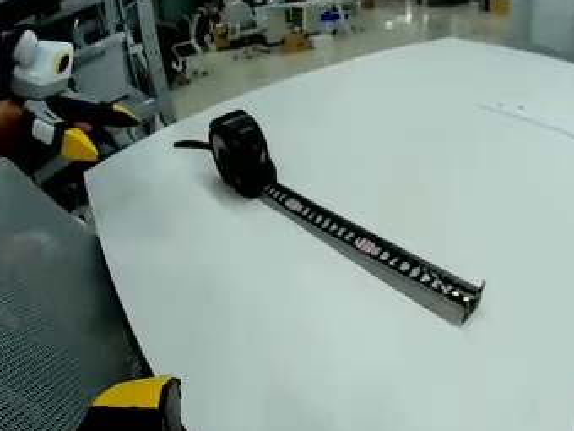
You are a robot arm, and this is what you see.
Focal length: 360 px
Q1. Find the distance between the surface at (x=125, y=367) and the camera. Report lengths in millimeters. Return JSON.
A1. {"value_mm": 264}

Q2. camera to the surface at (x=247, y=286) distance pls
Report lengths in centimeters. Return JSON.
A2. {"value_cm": 28.2}

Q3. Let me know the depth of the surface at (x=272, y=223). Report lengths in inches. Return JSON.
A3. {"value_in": 13.6}

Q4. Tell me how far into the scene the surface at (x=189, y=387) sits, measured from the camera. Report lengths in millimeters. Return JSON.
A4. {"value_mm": 217}

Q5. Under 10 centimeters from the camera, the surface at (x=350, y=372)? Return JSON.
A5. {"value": false}

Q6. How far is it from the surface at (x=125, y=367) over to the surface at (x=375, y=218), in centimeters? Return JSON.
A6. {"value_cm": 25.8}

